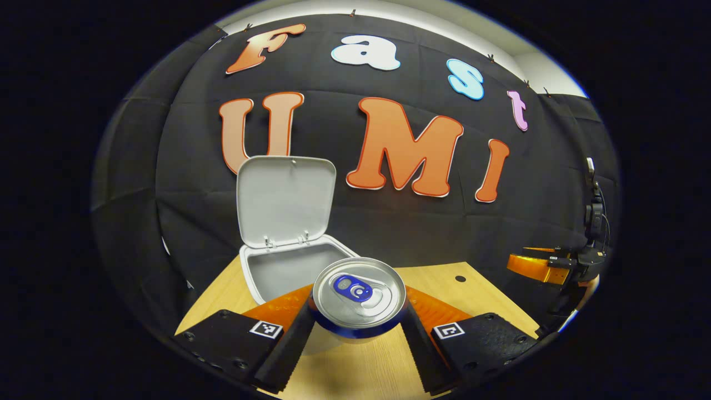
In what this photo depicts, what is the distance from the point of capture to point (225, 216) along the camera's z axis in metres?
0.56

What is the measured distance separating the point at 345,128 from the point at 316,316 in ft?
1.70

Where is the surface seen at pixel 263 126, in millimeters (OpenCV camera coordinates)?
(-290, -276, 458)

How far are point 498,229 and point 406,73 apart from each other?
3.116ft

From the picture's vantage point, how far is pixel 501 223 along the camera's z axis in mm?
721

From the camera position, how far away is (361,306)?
3.73 inches

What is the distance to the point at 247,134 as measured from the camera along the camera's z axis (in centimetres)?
45.7

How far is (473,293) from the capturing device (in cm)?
55.5

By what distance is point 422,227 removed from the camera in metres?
0.67

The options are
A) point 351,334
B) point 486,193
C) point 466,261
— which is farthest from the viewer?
point 466,261

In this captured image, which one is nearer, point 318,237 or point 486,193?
point 318,237

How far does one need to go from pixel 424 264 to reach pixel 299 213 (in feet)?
2.21

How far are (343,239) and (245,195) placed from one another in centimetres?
42.9

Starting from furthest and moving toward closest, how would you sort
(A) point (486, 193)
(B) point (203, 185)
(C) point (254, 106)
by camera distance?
1. (A) point (486, 193)
2. (B) point (203, 185)
3. (C) point (254, 106)

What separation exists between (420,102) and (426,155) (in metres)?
0.21

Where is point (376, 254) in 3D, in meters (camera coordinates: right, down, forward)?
(0.084, 0.233, 0.696)

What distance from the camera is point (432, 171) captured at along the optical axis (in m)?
0.56

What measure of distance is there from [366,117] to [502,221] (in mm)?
893

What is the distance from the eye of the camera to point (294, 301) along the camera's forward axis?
10.3 cm

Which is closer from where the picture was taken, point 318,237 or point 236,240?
point 318,237

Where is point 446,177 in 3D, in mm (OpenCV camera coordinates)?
(325, -109, 570)

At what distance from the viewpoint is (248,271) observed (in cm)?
24.5

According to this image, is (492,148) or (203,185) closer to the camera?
(203,185)
